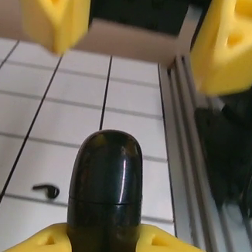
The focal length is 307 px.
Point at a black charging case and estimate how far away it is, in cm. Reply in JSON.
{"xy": [106, 209], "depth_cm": 7.6}
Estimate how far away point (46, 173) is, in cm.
38.1
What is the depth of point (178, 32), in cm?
17.6
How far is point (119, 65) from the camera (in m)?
0.62
